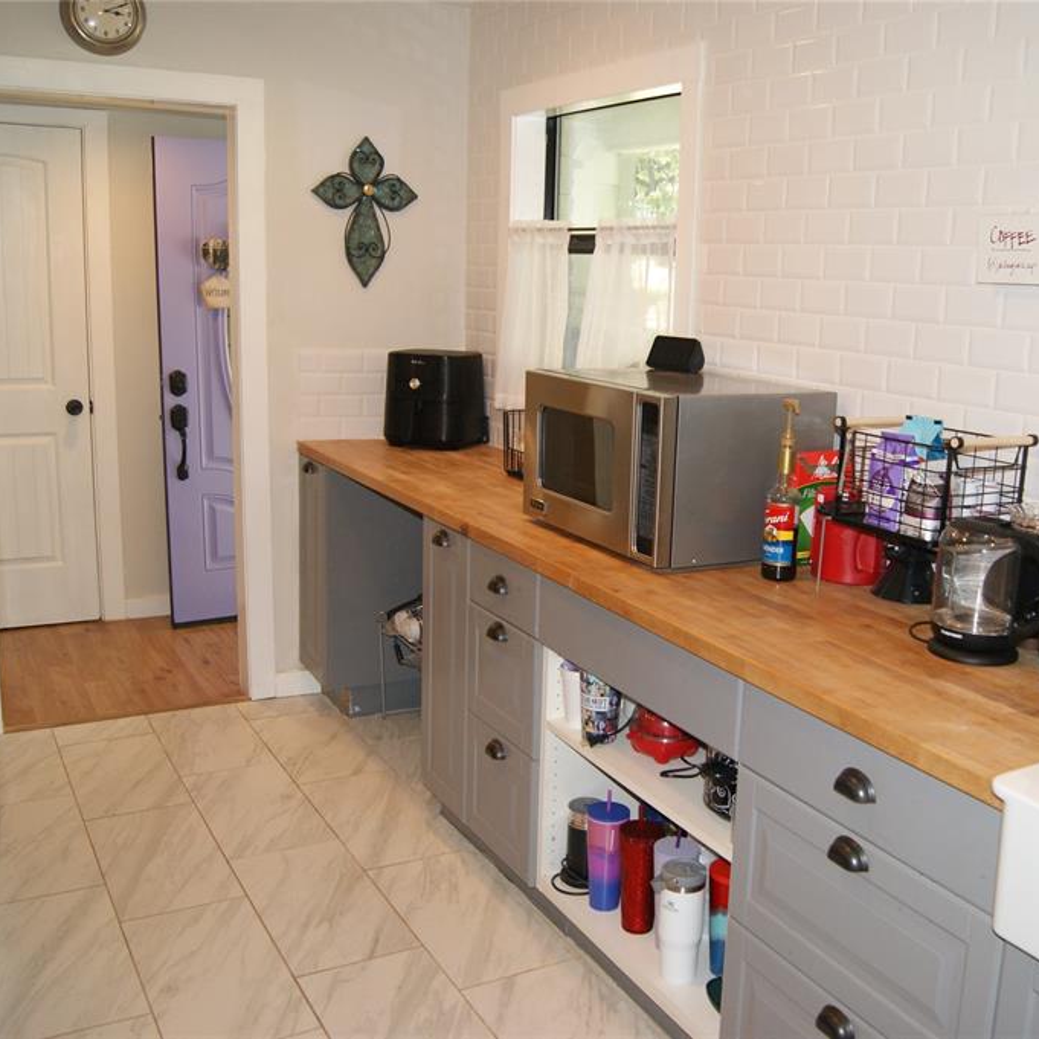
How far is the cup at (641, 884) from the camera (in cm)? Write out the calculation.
Endpoints: (642, 820), (631, 935)
Physical size ~ 26.2 cm
Size in pixels = sqrt((642 - 631)**2 + (935 - 820)**2) = 116 px
Focal length ~ 1170 px
Depth = focal length * physical size / size in pixels = 1170 * 26.2 / 116 = 264.3 cm
